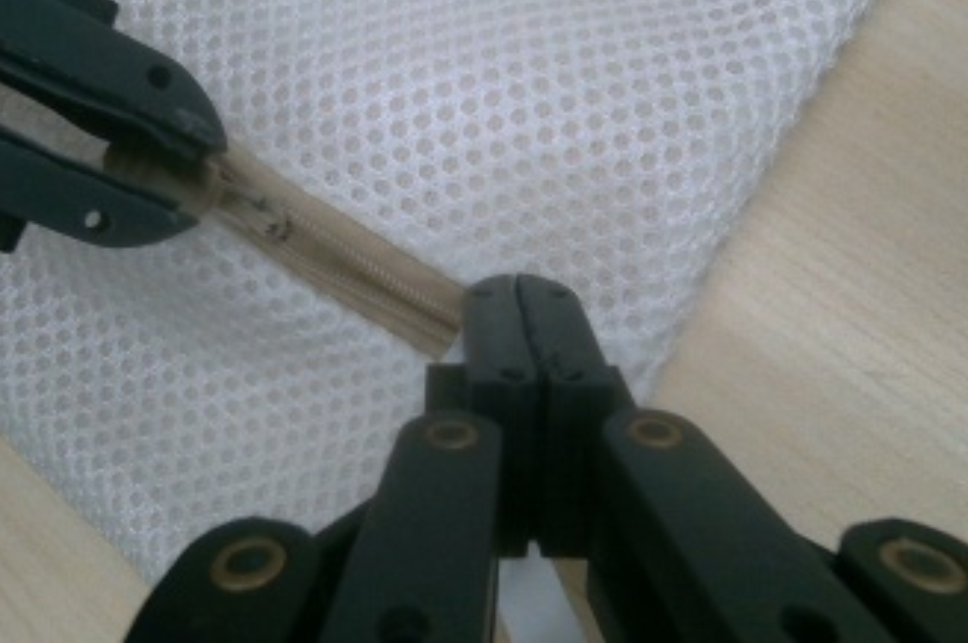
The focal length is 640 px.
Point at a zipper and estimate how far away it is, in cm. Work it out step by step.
Position in the image: (317, 240)
Edges: (312, 282), (351, 219)
Apparent size = √((351 − 312)² + (282 − 219)²) = 74 px
Real size ≈ 1.4 cm
Depth = focal length × real size / apparent size = 640 × 1.4 / 74 = 12.1 cm
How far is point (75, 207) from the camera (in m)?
0.084
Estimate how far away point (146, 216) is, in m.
0.092
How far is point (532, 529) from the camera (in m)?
0.073
